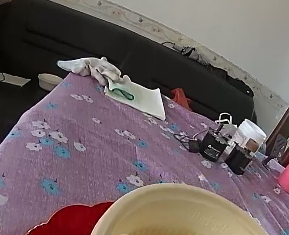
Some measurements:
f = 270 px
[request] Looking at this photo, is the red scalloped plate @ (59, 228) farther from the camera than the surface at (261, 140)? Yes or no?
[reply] no
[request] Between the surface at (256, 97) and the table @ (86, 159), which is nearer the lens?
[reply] the table @ (86, 159)
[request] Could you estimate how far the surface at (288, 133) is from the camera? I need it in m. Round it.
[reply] 1.9 meters
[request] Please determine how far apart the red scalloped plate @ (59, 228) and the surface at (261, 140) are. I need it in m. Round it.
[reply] 0.7 meters
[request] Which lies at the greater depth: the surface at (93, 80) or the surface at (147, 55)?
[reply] the surface at (147, 55)
